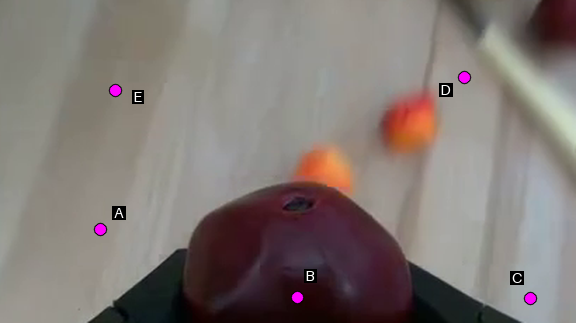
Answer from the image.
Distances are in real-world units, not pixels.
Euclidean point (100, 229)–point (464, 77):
0.22 m.
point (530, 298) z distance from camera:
0.26 m.
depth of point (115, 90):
0.23 m.
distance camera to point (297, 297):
0.07 m.
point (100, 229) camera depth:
0.22 m.
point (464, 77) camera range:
0.28 m.
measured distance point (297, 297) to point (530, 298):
0.23 m.
